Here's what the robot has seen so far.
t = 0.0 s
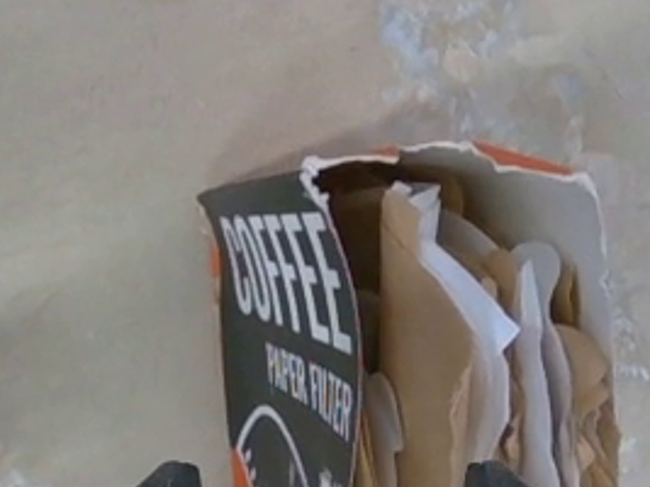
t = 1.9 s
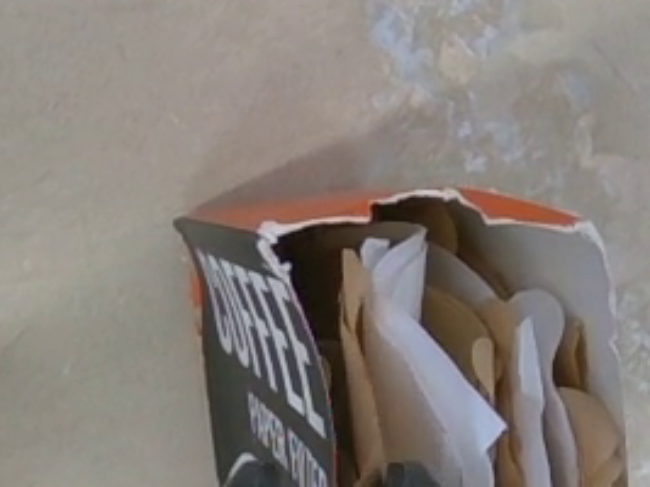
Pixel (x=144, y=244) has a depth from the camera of 294 millimetres.
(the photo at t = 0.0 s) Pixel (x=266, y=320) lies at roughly 267 millimetres from the camera.
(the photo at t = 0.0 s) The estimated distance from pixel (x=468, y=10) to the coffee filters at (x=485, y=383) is 180 millimetres.
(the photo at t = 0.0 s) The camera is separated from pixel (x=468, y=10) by 329 millimetres.
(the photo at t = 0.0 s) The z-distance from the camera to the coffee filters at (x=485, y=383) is 176 millimetres.
